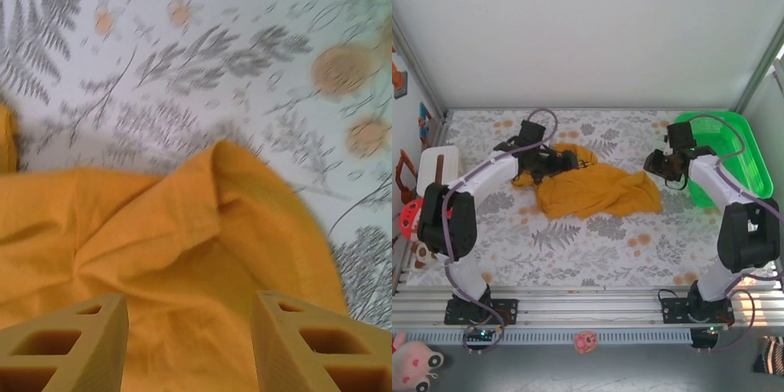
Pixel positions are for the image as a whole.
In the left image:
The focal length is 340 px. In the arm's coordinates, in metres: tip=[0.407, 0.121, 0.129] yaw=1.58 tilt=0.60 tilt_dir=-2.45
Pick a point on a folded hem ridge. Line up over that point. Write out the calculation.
Folded hem ridge: pixel (212, 180)
Going straight down, the gripper lands at: (263, 244)
Offset right in the picture ≈ -0.023 m
Offset up in the picture ≈ 0.038 m
Picture right, in the arm's axes = (cos(yaw), sin(yaw)) = (cos(1.58), sin(1.58)) = (-0.009, 1.000)
Picture up, in the arm's axes = (-sin(yaw), cos(yaw)) = (-1.000, -0.009)
Move = offset right × picture right + offset up × picture up = -0.023 × (-0.009, 1.000) + 0.038 × (-1.000, -0.009) = (-0.038, -0.023) m
Goal = tip + move = (0.407, 0.121) + (-0.038, -0.023) = (0.369, 0.098) m
Distance to move = √((-0.038)² + (-0.023)²) = 0.044 m
Lined up already (within 0.02 m)? 0.044 ≥ 0.02, so no
